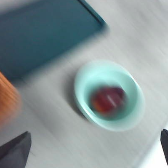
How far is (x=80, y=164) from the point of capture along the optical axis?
0.32 meters

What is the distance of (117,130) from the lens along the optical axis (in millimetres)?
363

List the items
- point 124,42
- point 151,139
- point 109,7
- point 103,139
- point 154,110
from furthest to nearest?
point 109,7
point 124,42
point 154,110
point 151,139
point 103,139

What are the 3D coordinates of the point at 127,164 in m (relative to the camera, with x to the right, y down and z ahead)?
(0.079, 0.146, 0.341)

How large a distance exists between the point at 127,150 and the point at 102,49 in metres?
0.22

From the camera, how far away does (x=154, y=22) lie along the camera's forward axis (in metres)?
0.53

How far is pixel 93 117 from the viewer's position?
0.32 metres

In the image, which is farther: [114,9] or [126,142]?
[114,9]

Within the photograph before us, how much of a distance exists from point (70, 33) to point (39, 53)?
8.8 cm

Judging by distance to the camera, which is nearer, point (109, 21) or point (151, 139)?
point (151, 139)

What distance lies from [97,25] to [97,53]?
0.08 metres

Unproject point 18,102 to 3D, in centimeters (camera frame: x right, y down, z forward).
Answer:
(-11.1, 3.3, 33.5)

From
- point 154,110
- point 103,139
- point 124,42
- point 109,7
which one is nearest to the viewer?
point 103,139

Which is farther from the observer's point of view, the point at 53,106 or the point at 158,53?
the point at 158,53

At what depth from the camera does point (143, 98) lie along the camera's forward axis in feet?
1.36

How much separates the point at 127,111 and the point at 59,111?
0.12 m

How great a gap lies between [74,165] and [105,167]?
0.06 metres

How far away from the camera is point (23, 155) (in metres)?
0.11

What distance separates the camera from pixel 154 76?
448 mm

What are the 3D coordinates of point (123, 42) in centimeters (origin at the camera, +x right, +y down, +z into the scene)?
(9.7, -10.2, 46.7)

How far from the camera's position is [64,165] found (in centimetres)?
31.2

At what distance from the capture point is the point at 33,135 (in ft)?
1.04

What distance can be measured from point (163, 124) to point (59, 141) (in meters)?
0.22
